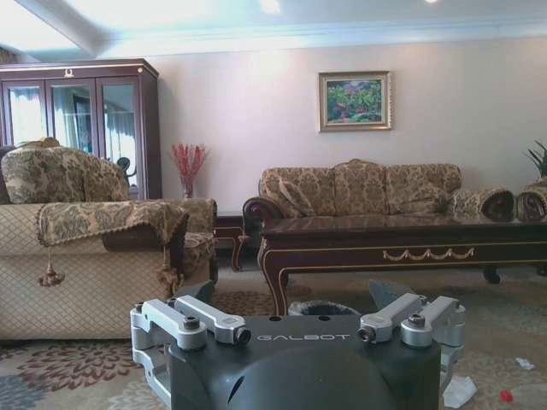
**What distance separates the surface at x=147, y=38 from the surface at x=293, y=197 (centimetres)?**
Roughly 252 centimetres

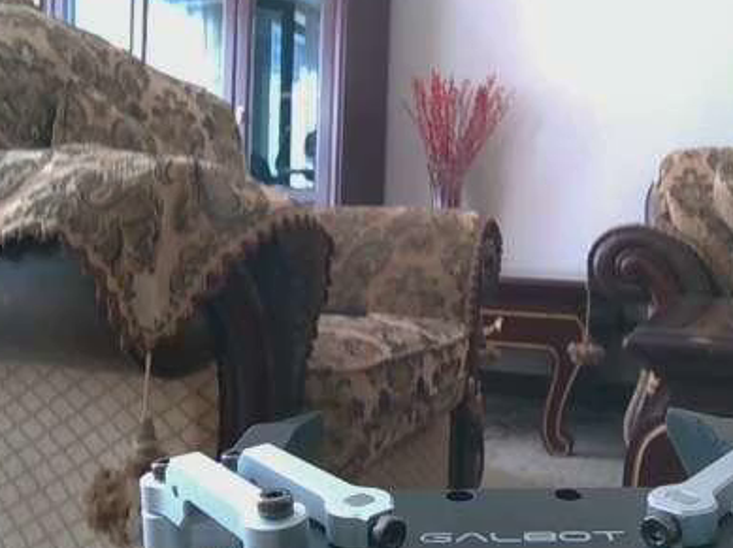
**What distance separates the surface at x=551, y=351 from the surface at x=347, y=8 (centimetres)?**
Roughly 156 centimetres

